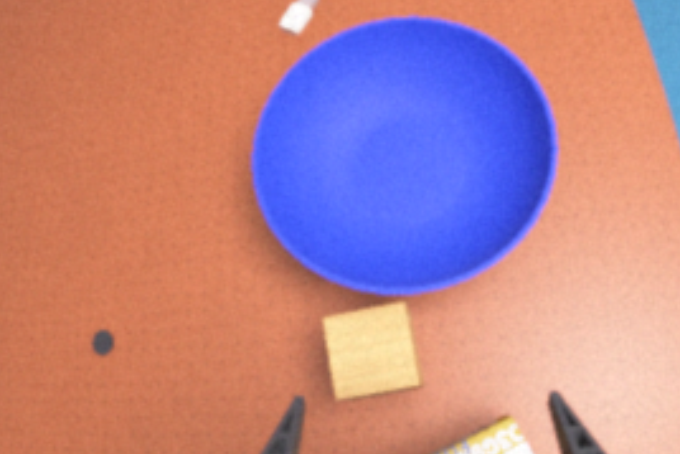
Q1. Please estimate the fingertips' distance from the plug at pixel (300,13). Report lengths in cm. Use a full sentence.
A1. The distance separating the plug at pixel (300,13) from the fingertips is 32.8 centimetres.

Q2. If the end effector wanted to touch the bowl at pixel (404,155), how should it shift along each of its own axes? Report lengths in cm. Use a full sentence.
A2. For the jaws to reach the bowl at pixel (404,155), they need to travel 0.3 centimetres to the left, 0.9 centimetres up and 22.2 centimetres forward.

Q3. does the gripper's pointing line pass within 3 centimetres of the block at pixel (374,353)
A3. no

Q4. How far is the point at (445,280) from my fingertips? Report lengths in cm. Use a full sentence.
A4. Right now, the point at (445,280) is 13.2 centimetres from the gripper tips.

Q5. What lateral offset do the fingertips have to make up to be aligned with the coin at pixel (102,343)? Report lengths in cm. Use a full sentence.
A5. The TCP must translate sideways to align with the coin at pixel (102,343), by 21.1 centimetres to the left.

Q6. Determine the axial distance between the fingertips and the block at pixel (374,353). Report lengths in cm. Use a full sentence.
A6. The approach-axis offset between the TCP and the block at pixel (374,353) is 10.6 centimetres.

